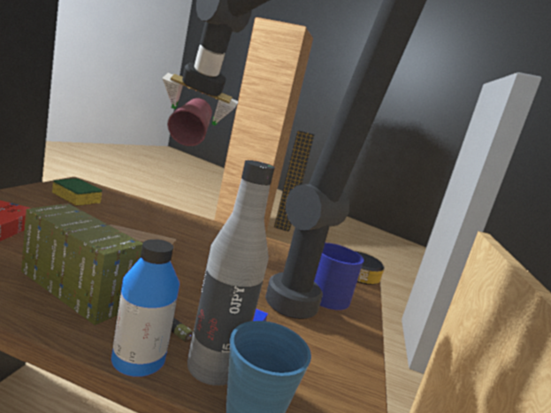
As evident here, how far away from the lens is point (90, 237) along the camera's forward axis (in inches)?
17.63

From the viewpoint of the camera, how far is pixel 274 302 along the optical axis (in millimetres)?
561

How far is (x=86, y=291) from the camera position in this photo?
441 mm

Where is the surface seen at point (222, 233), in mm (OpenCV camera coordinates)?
(-52, 27, 376)

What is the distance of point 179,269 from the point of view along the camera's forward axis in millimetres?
616

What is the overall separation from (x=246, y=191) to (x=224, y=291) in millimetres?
99

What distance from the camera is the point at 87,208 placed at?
0.765m

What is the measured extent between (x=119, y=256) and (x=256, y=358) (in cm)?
19.1

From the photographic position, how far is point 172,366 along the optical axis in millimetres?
411

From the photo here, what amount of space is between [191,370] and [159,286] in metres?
0.106

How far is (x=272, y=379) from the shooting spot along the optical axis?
0.324 m

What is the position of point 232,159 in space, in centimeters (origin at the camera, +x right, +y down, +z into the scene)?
(-27.4, -29.6, 238.8)

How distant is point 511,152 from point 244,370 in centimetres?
133.5

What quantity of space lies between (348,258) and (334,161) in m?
0.221

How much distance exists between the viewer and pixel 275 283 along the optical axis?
0.571 m

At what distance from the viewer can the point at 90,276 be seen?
0.433 metres

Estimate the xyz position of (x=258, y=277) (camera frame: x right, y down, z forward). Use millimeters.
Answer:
(-17, 70, 380)

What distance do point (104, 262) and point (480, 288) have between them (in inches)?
23.52

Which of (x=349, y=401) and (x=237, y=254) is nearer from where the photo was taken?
(x=237, y=254)
